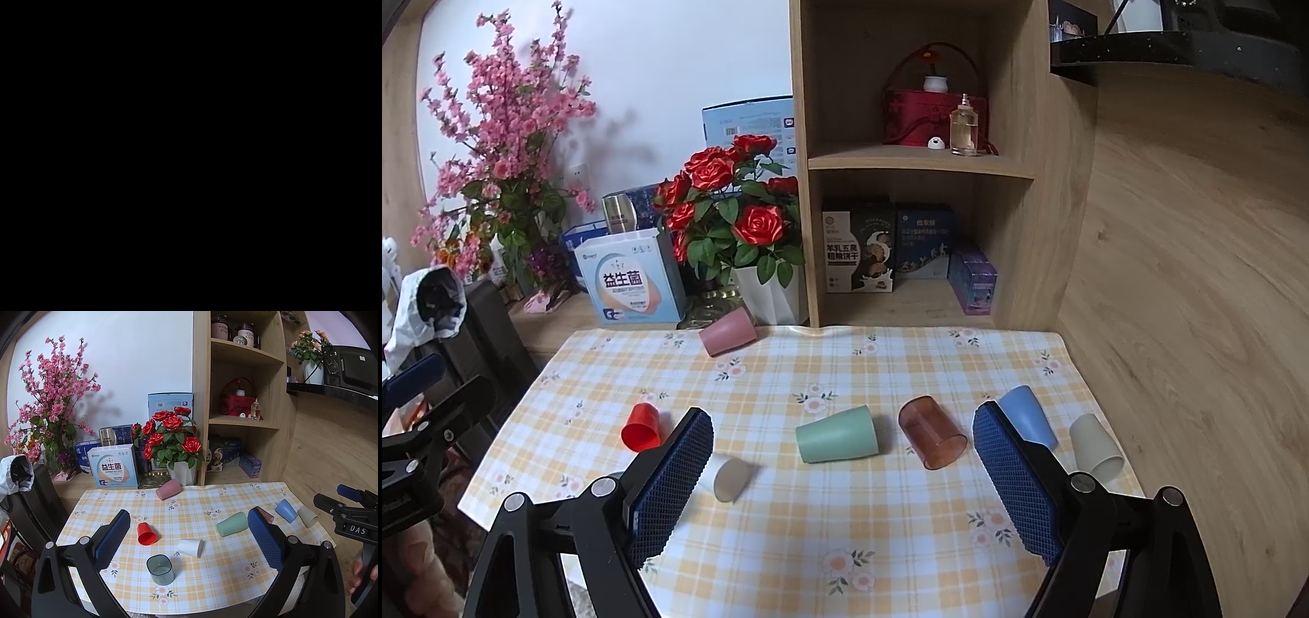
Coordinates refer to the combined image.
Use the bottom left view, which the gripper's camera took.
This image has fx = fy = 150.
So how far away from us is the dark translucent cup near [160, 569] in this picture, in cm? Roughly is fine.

About 36 cm.

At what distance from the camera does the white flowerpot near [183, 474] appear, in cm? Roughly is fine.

About 72 cm.

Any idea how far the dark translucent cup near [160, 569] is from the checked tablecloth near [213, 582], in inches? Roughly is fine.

About 6 in.

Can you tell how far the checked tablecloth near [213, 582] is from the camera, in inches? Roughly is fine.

About 13 in.

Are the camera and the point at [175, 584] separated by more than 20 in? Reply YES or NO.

NO.

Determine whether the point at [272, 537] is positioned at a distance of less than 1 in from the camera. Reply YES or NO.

NO.

